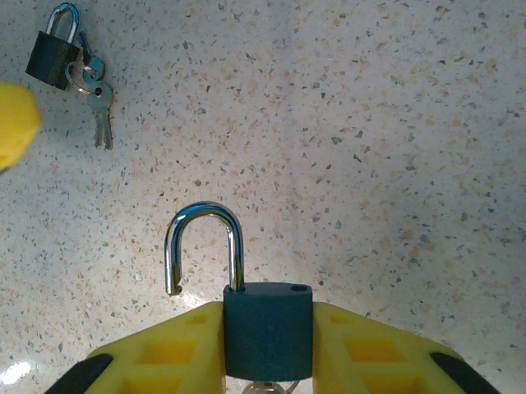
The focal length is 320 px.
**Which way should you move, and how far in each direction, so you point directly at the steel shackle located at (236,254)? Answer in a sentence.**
Move the gripper 0.9 centimeters to the left and 2.3 centimeters up.

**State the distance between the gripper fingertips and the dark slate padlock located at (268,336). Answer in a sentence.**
The fingertips are 1.1 centimeters from the dark slate padlock located at (268,336).

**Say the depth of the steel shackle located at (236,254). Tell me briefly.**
Somewhere near 8.4 centimeters.

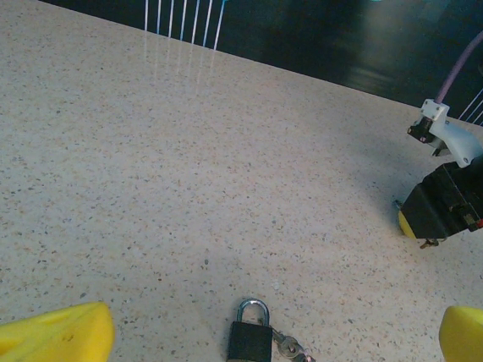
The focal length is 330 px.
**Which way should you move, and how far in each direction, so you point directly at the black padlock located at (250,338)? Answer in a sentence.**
Move the gripper 1.8 centimeters to the left and 12.6 centimeters down.

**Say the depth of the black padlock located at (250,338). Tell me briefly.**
Somewhere near 24.1 centimeters.

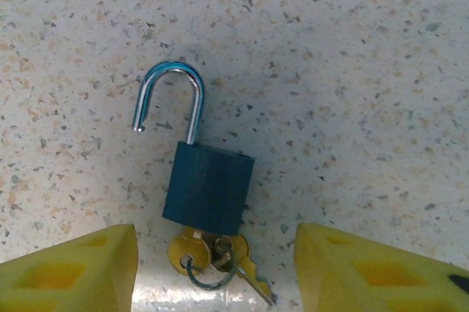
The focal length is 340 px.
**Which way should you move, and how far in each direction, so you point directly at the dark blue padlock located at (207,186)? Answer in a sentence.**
Move the gripper 0.2 centimeters to the left and 0.8 centimeters up.

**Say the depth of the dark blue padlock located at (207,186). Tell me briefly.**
Somewhere near 10.2 centimeters.

